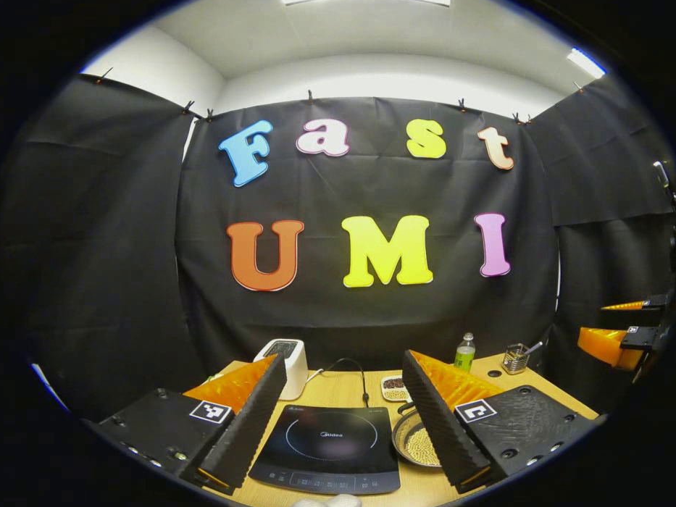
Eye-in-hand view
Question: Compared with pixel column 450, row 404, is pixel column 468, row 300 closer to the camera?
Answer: No

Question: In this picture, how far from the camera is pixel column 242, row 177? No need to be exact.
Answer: ~33 inches

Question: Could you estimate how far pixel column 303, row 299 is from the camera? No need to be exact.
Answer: ~31 inches

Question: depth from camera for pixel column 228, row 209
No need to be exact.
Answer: ~33 inches

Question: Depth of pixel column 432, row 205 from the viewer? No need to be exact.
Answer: ~32 inches

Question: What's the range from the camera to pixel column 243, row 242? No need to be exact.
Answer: ~32 inches

